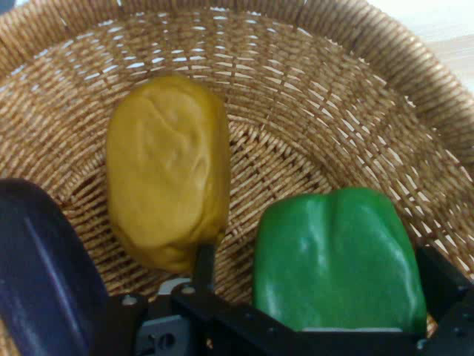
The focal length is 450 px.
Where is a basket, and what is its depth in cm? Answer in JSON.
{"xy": [333, 89], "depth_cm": 20.7}
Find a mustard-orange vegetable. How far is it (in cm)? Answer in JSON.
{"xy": [167, 170], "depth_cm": 18.1}
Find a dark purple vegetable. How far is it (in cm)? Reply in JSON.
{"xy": [41, 259], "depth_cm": 19.8}
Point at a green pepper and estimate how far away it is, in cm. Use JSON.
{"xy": [337, 259], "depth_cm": 16.1}
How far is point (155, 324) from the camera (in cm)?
11.9
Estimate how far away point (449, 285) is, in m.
0.15
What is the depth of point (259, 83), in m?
0.23
